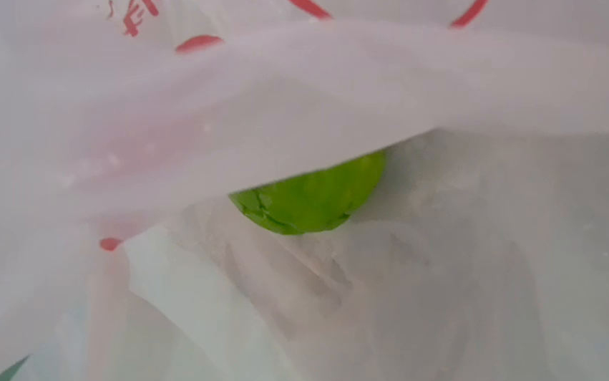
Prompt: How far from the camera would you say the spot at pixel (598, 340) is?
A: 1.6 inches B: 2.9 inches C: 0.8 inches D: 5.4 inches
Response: D

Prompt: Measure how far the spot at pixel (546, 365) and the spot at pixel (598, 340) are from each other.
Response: 0.8 inches

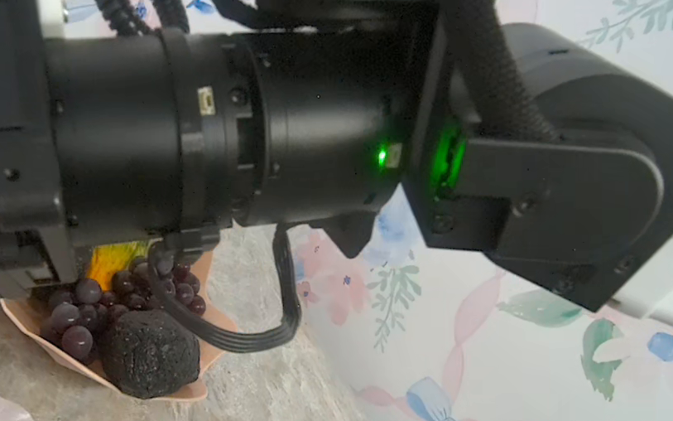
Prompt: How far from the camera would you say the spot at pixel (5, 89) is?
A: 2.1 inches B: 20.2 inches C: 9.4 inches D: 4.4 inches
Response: D

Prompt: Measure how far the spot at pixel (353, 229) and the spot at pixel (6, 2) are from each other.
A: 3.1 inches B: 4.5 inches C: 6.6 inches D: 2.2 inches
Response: B

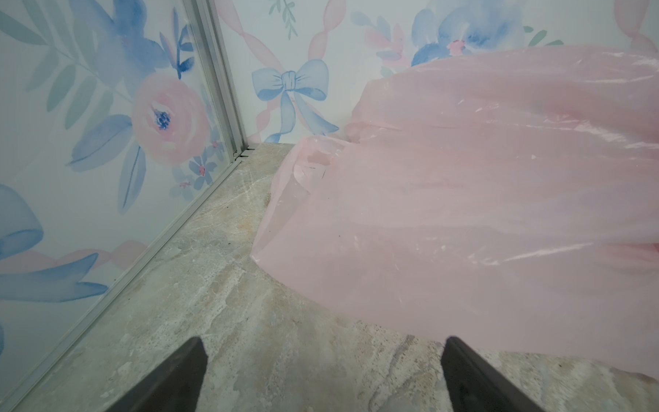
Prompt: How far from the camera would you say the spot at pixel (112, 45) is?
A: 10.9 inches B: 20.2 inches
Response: A

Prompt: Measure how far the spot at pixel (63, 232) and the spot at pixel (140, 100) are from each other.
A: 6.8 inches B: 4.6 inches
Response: A

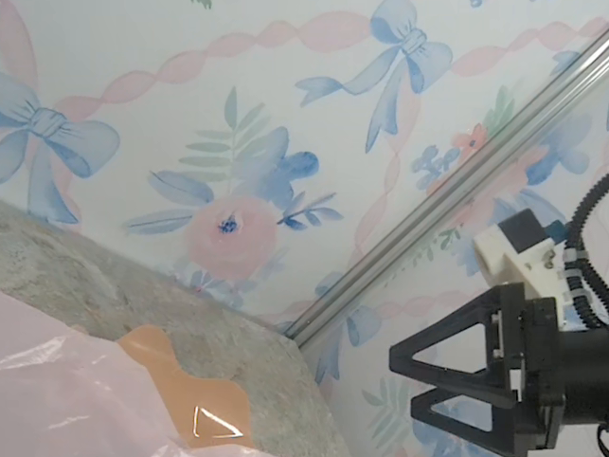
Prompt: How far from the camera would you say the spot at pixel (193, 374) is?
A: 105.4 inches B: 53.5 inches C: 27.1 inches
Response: C

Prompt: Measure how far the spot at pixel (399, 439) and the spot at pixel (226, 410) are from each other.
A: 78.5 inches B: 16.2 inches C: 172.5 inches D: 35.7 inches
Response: B

